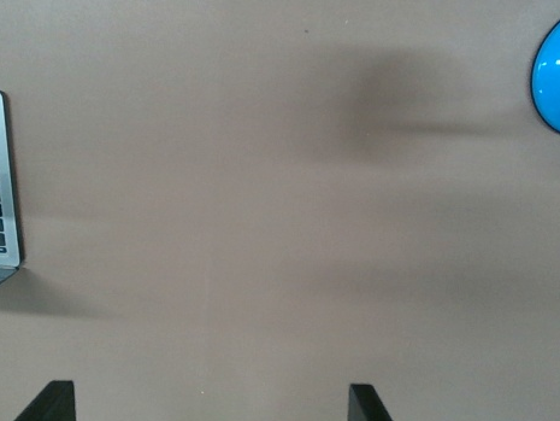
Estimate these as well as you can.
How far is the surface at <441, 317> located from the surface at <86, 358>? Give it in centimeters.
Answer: About 46.1 centimeters.
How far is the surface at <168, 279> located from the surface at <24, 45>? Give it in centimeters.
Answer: About 30.7 centimeters.
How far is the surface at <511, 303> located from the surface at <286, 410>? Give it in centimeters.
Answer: About 31.9 centimeters.
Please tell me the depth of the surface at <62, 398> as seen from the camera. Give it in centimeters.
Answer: The depth is 13.3 centimeters.
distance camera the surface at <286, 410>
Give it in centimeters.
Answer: Approximately 62.4 centimeters.
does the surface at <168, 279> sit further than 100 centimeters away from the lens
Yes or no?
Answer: No
